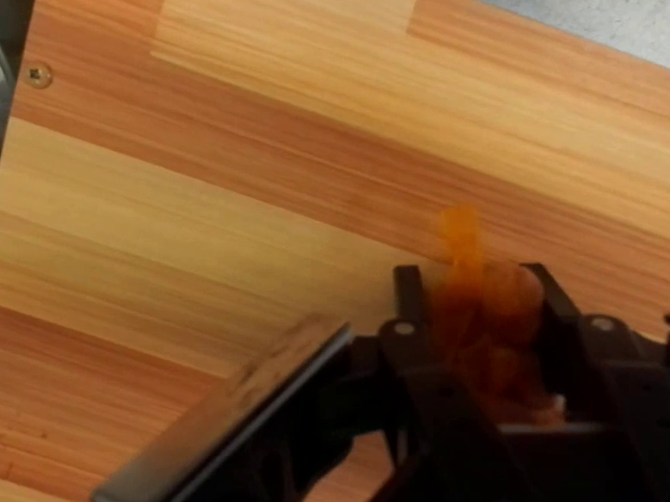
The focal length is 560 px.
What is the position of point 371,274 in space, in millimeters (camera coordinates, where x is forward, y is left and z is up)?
(179, -12, -7)

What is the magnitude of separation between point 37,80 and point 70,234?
4.8 cm

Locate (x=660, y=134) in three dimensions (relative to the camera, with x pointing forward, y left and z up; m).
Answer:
(0.160, -0.097, 0.035)

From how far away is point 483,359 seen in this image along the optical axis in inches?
5.38

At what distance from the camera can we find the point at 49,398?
0.199 metres

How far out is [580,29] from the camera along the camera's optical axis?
0.663 metres

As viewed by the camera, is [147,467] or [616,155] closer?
[147,467]

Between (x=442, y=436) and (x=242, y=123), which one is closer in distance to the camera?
(x=442, y=436)

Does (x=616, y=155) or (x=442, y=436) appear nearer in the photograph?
(x=442, y=436)

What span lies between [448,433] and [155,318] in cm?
12.9

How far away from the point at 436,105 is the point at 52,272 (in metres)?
0.134

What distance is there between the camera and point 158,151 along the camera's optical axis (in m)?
0.180

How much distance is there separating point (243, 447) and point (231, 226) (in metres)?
0.100

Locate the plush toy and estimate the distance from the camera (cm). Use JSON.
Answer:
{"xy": [507, 303], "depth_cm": 14.2}

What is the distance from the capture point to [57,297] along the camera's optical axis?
7.58 inches

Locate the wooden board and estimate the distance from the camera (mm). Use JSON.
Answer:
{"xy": [200, 120], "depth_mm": 177}

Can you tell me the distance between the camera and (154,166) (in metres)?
0.181

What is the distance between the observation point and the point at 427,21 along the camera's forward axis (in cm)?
16.3

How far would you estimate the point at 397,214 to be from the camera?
0.175 metres
